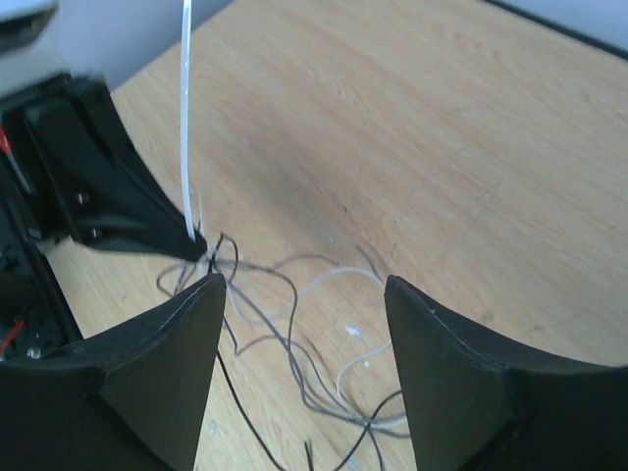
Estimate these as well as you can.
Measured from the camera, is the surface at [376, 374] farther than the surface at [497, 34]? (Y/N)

N

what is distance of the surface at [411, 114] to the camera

It's roughly 49.4 cm from the lens.

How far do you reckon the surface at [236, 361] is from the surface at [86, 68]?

Straight line: 61.8 cm.

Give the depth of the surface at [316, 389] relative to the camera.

Its depth is about 37.6 cm.

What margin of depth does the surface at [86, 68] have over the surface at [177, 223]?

My estimate is 44.3 cm.

